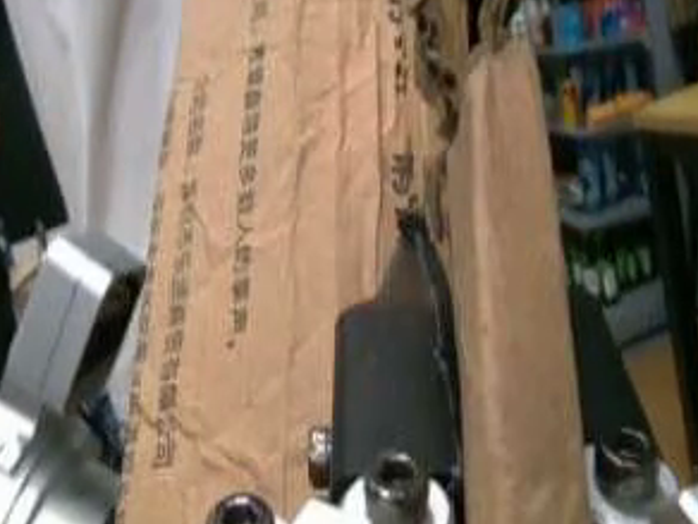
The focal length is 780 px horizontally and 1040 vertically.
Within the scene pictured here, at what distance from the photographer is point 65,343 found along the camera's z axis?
26.8cm

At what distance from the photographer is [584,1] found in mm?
2722

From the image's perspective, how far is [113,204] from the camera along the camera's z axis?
2.721 feet

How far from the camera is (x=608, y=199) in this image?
2661 millimetres

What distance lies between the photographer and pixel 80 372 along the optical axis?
0.270 meters

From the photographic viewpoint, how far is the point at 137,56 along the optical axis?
2.622ft

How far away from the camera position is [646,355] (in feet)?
8.333

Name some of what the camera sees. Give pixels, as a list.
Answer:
- crumpled cardboard (326, 120)
